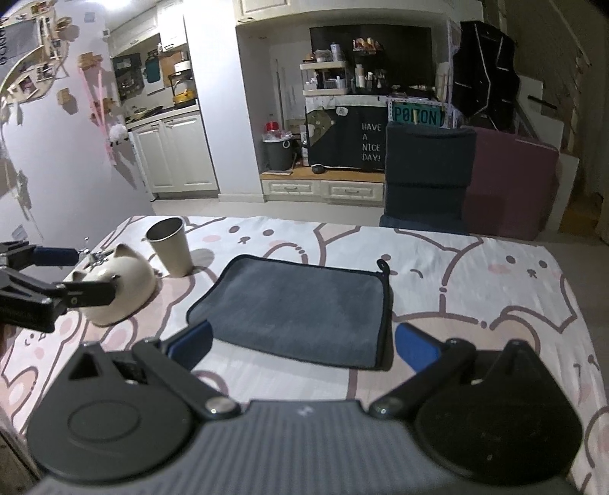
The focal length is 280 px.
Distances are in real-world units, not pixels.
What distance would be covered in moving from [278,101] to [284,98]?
6.0cm

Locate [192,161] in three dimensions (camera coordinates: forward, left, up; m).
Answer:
(2.347, 1.027, 0.894)

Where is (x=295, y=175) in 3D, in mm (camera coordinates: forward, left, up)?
(2183, 70, 665)

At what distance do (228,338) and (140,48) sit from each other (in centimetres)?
316.3

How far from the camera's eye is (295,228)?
24.82 inches

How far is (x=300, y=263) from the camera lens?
52.3cm

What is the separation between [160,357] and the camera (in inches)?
2.96

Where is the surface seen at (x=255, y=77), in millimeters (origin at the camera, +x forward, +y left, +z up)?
(1878, 391, 1432)

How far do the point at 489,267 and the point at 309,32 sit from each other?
227.3 cm

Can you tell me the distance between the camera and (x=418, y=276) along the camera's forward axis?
1.556 feet

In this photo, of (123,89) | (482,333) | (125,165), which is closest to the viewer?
(482,333)

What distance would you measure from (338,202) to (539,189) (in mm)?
1561

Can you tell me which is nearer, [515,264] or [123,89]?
[515,264]

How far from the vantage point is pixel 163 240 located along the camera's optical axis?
1.537 feet

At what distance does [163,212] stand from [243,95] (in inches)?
55.17

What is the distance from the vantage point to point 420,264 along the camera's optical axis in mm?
498

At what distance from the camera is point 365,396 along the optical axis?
32.0 centimetres

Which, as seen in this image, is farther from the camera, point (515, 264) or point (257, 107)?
point (257, 107)

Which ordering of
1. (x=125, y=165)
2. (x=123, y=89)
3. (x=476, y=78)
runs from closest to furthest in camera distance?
(x=125, y=165)
(x=476, y=78)
(x=123, y=89)

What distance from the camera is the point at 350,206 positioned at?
217.5cm

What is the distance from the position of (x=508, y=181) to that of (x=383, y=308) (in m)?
1.69

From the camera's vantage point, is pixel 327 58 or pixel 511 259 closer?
pixel 511 259

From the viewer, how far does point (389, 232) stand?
1.916 feet
